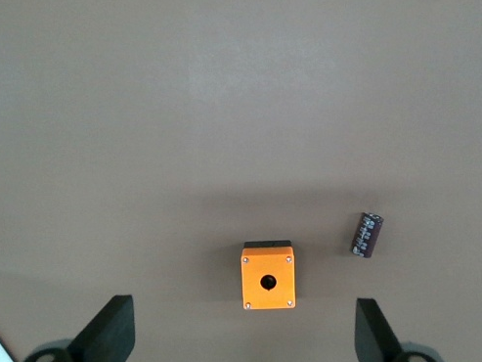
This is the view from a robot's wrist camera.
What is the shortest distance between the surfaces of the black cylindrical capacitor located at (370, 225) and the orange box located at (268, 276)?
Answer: 89 millimeters
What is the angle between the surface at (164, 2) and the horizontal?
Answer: 0°
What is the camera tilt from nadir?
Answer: 10°
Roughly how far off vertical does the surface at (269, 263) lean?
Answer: 83°
